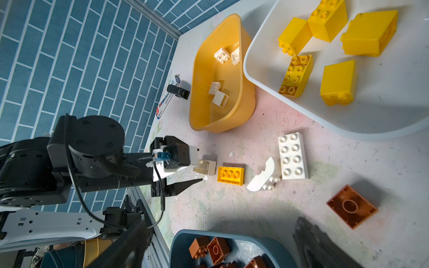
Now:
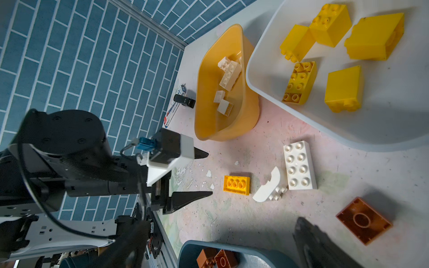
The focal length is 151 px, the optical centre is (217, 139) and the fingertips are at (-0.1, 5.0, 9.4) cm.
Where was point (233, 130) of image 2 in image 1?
[228, 122]
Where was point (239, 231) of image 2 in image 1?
[232, 220]
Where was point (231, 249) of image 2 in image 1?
[225, 236]
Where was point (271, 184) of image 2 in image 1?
[265, 174]
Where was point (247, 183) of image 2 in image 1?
[241, 173]
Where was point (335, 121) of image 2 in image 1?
[329, 114]
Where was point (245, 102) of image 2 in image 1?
[242, 94]
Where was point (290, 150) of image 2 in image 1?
[285, 141]
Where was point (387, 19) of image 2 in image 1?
[382, 16]
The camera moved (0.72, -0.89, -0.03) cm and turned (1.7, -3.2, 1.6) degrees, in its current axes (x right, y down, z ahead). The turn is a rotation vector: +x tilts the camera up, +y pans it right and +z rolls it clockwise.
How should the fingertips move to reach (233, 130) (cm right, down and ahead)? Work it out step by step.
In image 1: (228, 122)
Lens distortion: small
With the camera's turn undone = (228, 122) rotated by (-1.7, 3.2, -1.6) degrees = (236, 126)
Shift in y = 126 - 130 = -4 px, too small to triangulate
Depth: about 28.2 cm
Right of the camera = (x - centre x) * depth / focal length = (233 - 217) * 28.2 / 151 = 3.0 cm
Down from the camera = (y - centre y) * depth / focal length = (130 - 139) * 28.2 / 151 = -1.7 cm
Offset = (right, down, depth) - fingertips = (3.0, -1.7, 28.2) - (-0.1, 5.0, 9.4) = (3.1, -6.7, 18.8) cm
Is that point where the fingertips would close? no
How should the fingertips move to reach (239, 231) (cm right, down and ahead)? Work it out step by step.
In image 1: (232, 220)
Lens distortion: small
With the camera's turn undone = (232, 220) rotated by (-1.7, 3.2, -1.6) degrees = (243, 226)
Shift in y = 226 - 231 = -5 px, too small to triangulate
Depth: about 29.0 cm
Right of the camera: about 4.1 cm
Down from the camera: about 16.4 cm
Offset = (right, down, depth) - fingertips = (4.1, 16.4, 29.0) - (-0.1, 5.0, 9.4) = (4.2, 11.4, 19.6) cm
Is that point where the fingertips would close? no
